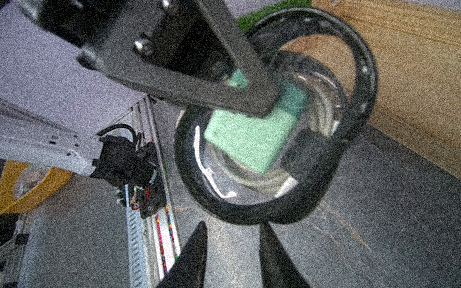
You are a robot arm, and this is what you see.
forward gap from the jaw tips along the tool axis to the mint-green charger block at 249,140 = 1 centimetre.
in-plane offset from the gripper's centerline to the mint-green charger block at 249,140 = 1 centimetre right, then 5 centimetres up.
